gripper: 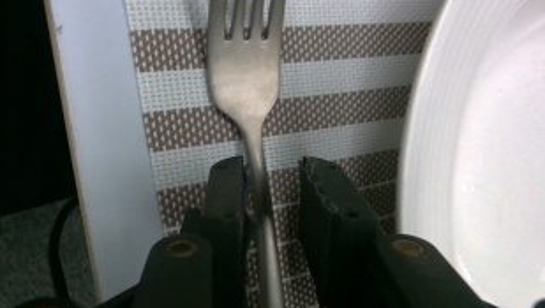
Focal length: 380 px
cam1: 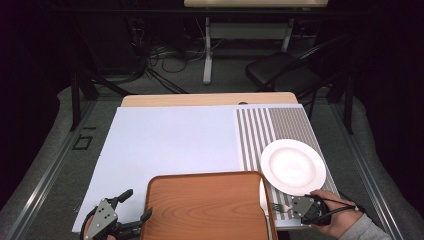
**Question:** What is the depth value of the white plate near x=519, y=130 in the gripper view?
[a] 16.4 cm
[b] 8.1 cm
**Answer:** a

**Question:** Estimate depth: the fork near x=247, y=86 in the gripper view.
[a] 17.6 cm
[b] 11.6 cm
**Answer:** b

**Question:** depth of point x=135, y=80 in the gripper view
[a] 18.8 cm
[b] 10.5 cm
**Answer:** b

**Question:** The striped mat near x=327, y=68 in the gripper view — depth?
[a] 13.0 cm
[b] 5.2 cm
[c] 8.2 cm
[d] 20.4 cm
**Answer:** a

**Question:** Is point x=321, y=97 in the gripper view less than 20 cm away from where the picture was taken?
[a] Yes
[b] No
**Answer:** a

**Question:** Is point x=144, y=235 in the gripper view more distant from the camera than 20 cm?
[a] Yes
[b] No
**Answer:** b

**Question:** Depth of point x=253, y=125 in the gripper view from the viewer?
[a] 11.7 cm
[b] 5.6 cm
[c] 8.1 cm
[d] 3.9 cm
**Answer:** a

